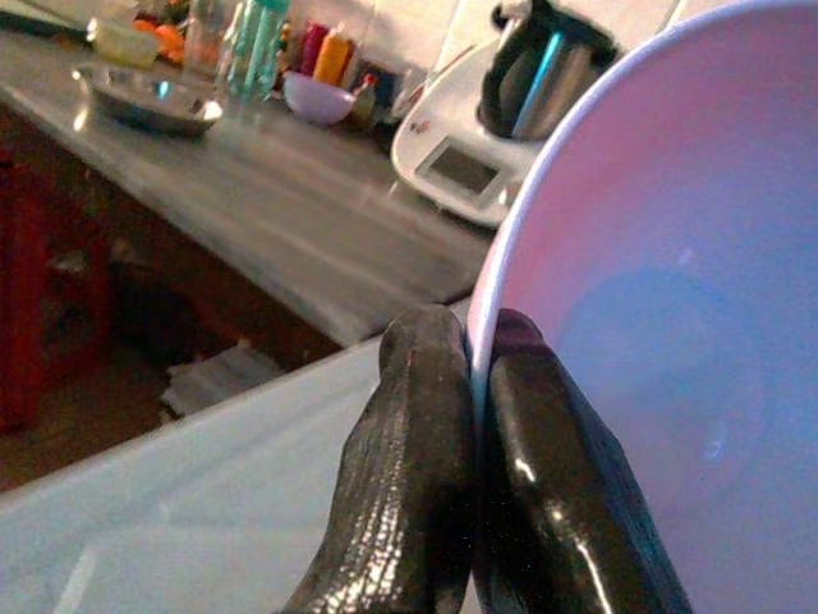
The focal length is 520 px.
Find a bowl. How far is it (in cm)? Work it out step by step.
Pixel: (320, 102)
Endpoints: (284, 90), (347, 113)
Apparent size = √((347 - 284)² + (113 - 90)²) = 67 px
Actual size ≈ 12.0 cm
Distance = focal length × actual size / apparent size = 520 × 12.0 / 67 = 93.1 cm
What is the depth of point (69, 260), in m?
0.998
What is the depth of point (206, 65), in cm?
84.6
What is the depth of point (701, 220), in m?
0.131
